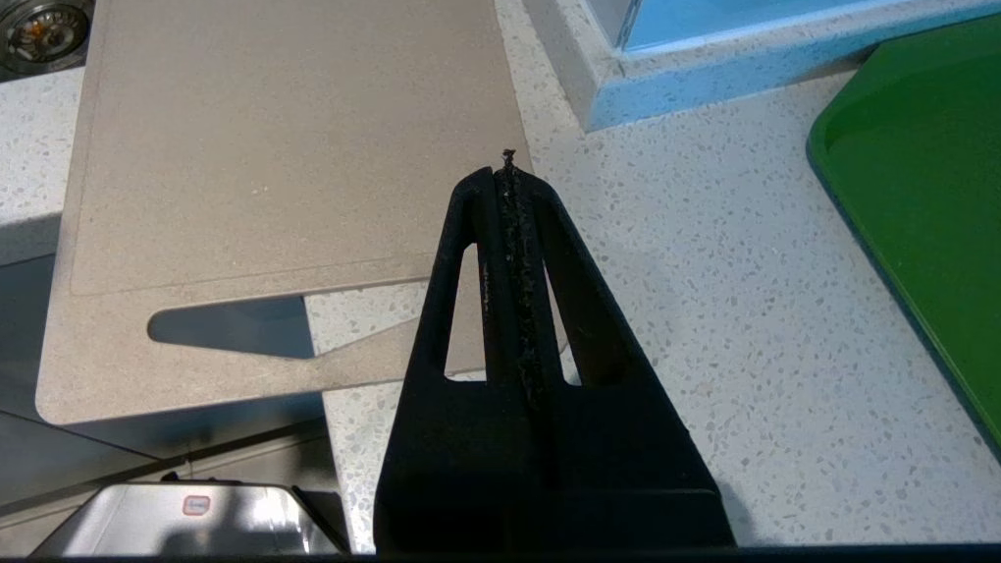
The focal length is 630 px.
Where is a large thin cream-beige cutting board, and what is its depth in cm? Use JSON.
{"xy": [297, 92], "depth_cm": 35.8}
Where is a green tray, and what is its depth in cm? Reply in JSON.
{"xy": [938, 134], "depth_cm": 34.1}
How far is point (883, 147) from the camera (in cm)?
33.7
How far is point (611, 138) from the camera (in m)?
0.343
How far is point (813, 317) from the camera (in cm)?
29.3
